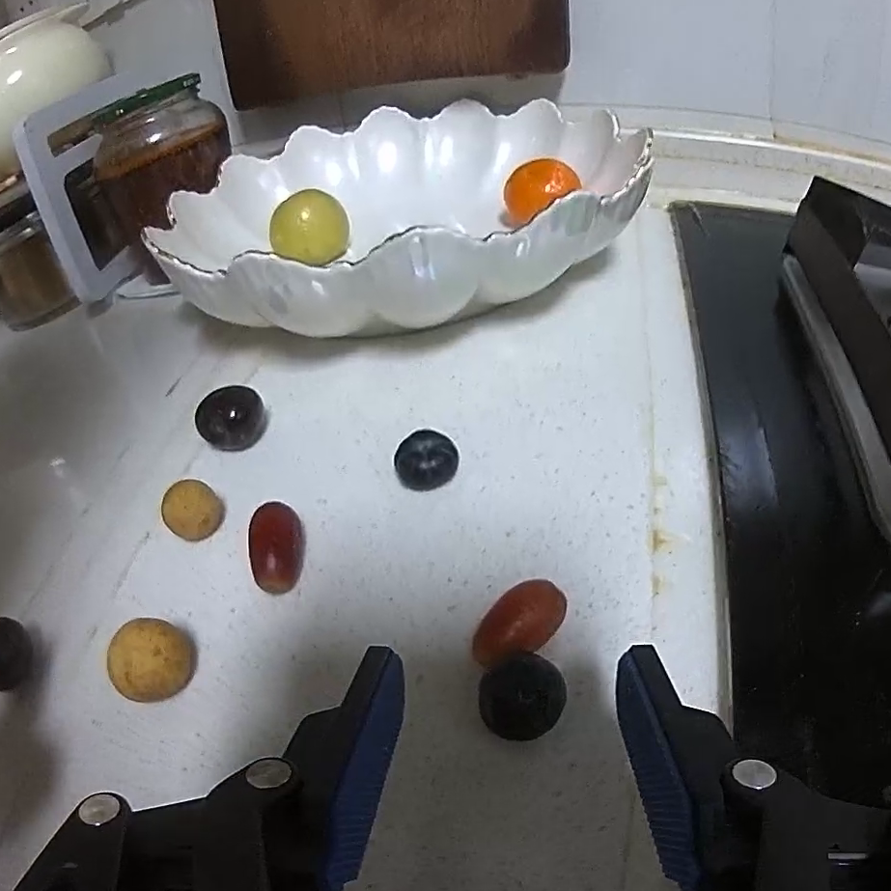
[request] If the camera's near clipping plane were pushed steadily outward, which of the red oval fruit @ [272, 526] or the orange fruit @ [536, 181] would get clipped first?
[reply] the red oval fruit
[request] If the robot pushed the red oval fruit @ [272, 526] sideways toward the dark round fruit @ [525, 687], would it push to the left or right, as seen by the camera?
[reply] right
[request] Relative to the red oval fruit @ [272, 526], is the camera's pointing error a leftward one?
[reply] no
